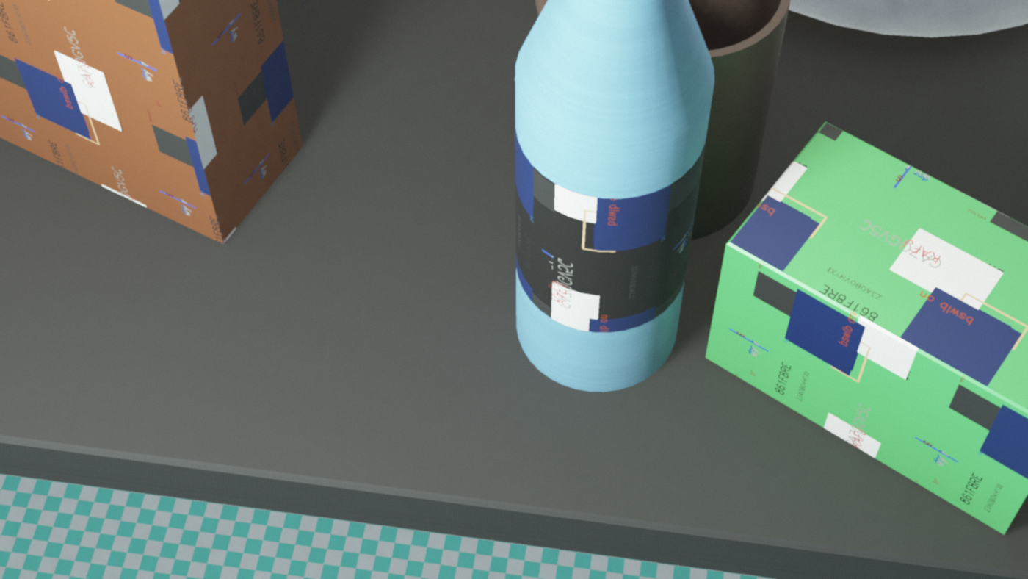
- Depth-wise, which is further back, the surface at (929, 312) or the surface at (187, 225)? Answer in a sentence.
- The surface at (187, 225) lies farther out.
- Next: the surface at (810, 192) or the surface at (580, 50), which is closer to the camera? Answer in a sentence.
- The surface at (580, 50) is nearer.
- what is distance of the surface at (874, 436) to the camera
Answer in a sentence.
- The depth is 55.0 centimetres.
- Depth to the surface at (523, 256), please. Tell me briefly.
- 53.6 centimetres.
- the depth at the surface at (832, 205)? Answer in a sentence.
- The surface at (832, 205) sits about 53.2 centimetres away.
